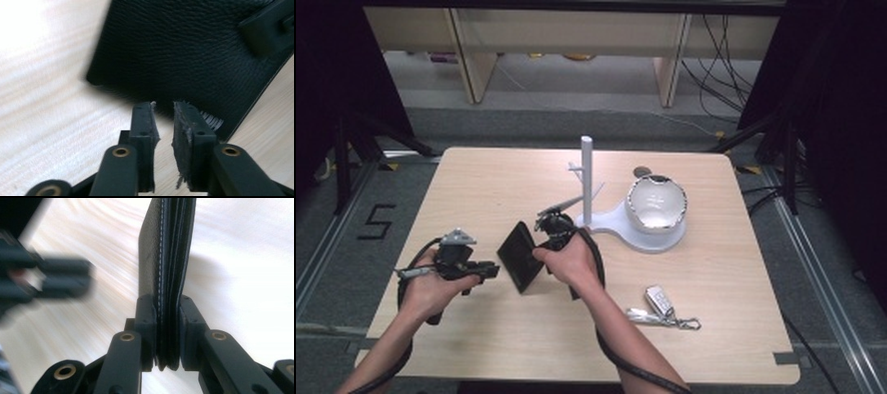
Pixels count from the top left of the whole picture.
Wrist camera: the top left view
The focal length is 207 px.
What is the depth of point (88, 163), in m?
0.139
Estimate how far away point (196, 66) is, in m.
0.138
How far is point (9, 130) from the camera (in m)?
0.139
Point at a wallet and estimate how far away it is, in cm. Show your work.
Position in the image: (183, 43)
Edge pixels: (110, 5), (274, 75)
Span in pixels = √((274 − 110)² + (75 − 5)²) = 178 px
Actual span ≈ 11.7 cm
Depth = focal length × actual span / span in pixels = 207 × 11.7 / 178 = 13.6 cm
